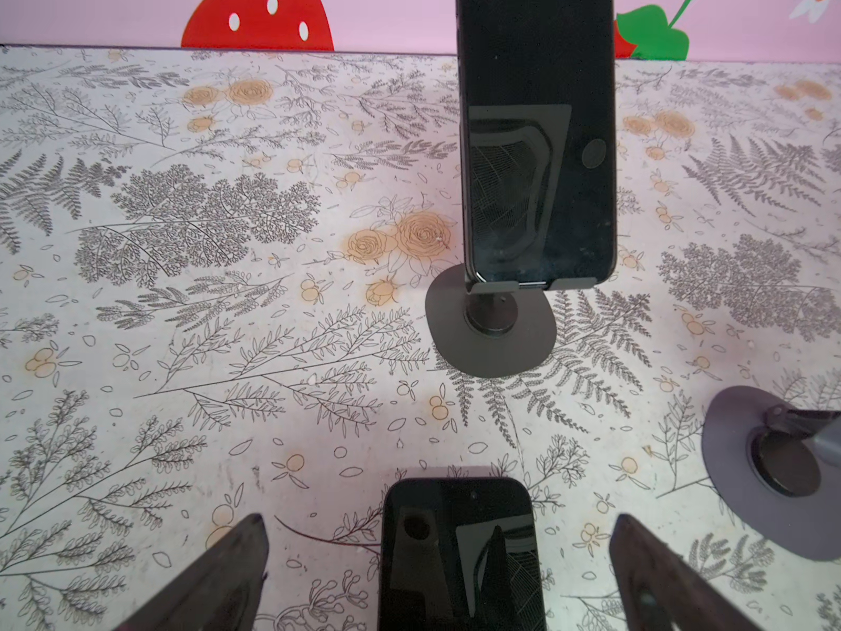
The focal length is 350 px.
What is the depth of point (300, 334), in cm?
20.7
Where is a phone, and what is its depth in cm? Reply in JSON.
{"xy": [537, 148], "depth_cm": 15.3}
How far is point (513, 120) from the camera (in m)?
0.15
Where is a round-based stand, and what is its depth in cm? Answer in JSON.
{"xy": [492, 332], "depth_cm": 21.4}
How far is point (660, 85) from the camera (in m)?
0.36
